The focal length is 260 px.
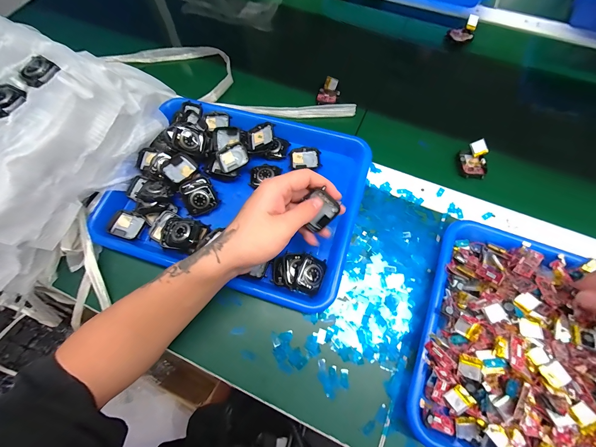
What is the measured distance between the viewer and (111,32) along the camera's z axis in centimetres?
89.7

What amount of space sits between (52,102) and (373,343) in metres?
0.45

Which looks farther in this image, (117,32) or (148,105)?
(117,32)

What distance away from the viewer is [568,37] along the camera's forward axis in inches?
19.21

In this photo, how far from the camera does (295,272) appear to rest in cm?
31.9

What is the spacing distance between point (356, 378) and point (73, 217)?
0.40 metres

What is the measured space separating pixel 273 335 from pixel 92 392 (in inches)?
7.40

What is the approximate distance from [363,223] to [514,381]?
216mm

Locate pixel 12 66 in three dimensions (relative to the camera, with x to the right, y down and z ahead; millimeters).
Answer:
(-323, -177, 298)

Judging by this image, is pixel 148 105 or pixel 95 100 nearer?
pixel 95 100

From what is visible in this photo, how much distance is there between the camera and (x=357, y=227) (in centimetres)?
35.8

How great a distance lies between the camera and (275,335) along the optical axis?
1.042 feet

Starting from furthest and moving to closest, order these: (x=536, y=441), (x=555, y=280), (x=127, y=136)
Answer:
1. (x=127, y=136)
2. (x=555, y=280)
3. (x=536, y=441)

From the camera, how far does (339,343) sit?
31.0 centimetres

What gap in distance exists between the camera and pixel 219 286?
26.8cm

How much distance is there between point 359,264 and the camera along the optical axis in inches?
13.42

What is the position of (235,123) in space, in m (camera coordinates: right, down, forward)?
(-0.096, -0.154, 0.404)

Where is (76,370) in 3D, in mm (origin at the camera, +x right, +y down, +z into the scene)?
(-214, 143, 255)

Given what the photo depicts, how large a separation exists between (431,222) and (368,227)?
0.284 feet

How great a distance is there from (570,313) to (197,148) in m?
0.48

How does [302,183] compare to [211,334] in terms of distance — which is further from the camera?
[211,334]

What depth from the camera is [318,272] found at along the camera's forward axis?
0.32 m

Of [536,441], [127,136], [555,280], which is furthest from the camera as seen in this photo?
[127,136]
